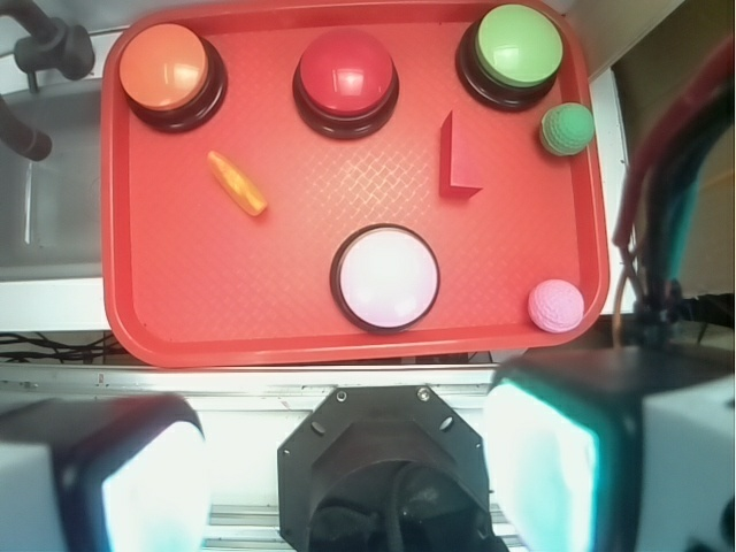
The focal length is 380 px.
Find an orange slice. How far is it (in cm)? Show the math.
Pixel: (237, 183)
Opposite edges: (209, 153), (262, 213)
Span in pixels = √((262 − 209)² + (213 − 153)²) = 80 px
Real span ≈ 6.4 cm
Depth = focal length × real span / span in pixels = 380 × 6.4 / 80 = 30.4 cm
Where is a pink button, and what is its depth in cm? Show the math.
Pixel: (388, 278)
Opposite edges: (330, 278), (439, 278)
Span in pixels = 439 − 330 = 109 px
Real span ≈ 8.5 cm
Depth = focal length × real span / span in pixels = 380 × 8.5 / 109 = 29.6 cm
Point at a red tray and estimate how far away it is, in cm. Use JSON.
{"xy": [288, 334], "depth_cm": 31.2}
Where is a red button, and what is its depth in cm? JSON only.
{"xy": [345, 73], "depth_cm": 28.9}
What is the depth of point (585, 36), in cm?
31.9
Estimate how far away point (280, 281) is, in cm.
31.3
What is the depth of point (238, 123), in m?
0.322
